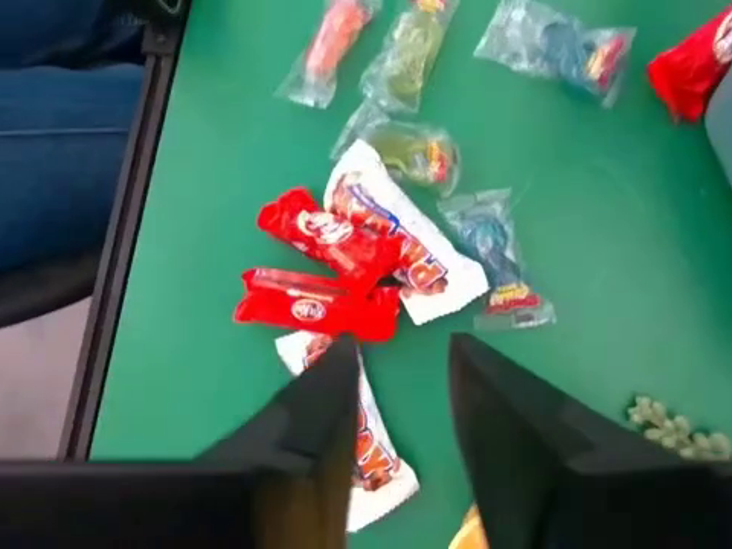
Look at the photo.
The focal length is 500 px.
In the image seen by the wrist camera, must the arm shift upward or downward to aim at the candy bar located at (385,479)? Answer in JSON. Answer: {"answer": "down"}
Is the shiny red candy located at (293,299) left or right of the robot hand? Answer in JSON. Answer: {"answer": "left"}
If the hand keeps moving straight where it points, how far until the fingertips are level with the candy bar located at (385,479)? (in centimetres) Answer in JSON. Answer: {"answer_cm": 9.6}
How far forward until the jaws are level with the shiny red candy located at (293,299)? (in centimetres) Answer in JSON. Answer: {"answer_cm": 14.0}
